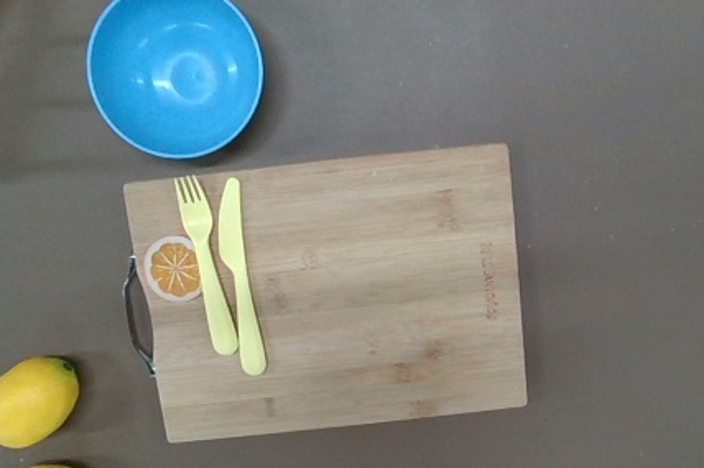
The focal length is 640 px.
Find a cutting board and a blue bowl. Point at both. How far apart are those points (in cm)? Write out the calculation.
Cutting board: pixel (384, 256), depth ~ 55.3 cm
Blue bowl: pixel (171, 55), depth ~ 52.3 cm
Gap in the image plane ~ 24.1 cm
Depth gap = 55.3 - 52.3 = 3.0 cm
Distance = sqrt(gap in the image plane**2 + depth gap**2) = sqrt(24.1**2 + 3.0**2) = 24.3 cm
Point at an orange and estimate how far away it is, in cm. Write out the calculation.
Position in the image: (171, 268)
Opposite edges: (166, 236), (176, 301)
Size in pixels = sqrt((176 - 166)**2 + (301 - 236)**2) = 66 px
Real size ~ 5.7 cm
Distance = focal length * real size / size in pixels = 640 * 5.7 / 66 = 55.3 cm
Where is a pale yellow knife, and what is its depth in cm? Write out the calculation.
Position in the image: (231, 215)
Opposite edges: (224, 187), (253, 375)
Size in pixels = sqrt((253 - 224)**2 + (375 - 187)**2) = 190 px
Real size ~ 16.7 cm
Distance = focal length * real size / size in pixels = 640 * 16.7 / 190 = 56.3 cm
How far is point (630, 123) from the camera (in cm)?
55.6
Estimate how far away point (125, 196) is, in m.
0.54
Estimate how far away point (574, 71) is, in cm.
54.8
